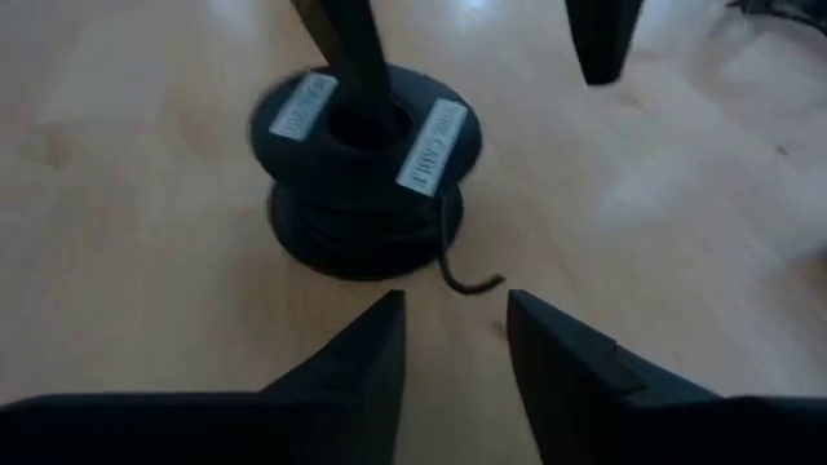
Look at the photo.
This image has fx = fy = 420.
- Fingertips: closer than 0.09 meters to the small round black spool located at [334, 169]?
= Yes.
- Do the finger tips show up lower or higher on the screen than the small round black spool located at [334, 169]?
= Lower.
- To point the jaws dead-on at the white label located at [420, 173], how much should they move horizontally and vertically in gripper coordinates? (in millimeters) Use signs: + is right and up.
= -10, 31
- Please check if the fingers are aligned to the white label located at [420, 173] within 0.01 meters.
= No.
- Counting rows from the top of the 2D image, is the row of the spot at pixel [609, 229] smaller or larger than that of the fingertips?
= Smaller.
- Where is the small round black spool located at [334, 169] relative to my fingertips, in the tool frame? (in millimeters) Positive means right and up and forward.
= -33, 33, 14
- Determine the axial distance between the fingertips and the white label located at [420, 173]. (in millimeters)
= 16
